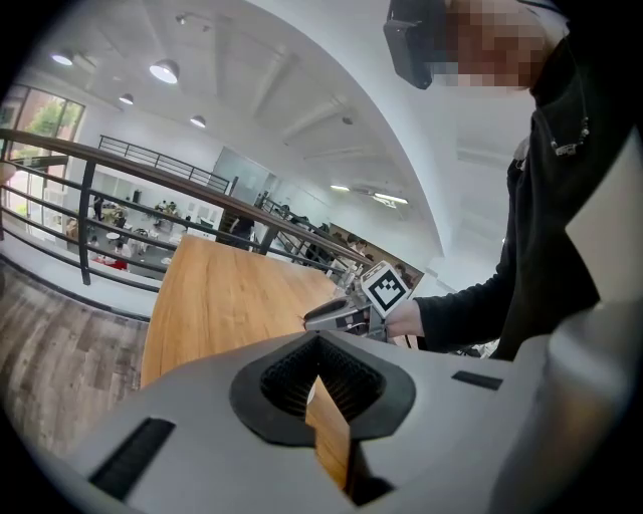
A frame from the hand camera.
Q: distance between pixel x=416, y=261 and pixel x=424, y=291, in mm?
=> approx. 901 mm
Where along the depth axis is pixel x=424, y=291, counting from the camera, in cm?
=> approx. 359.6 cm
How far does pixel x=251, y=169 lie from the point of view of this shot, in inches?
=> approx. 202.2 in
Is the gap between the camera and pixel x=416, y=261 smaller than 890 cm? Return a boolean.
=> true
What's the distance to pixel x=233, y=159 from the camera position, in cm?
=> approx. 459.5 cm
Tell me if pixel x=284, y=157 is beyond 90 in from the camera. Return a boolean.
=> true
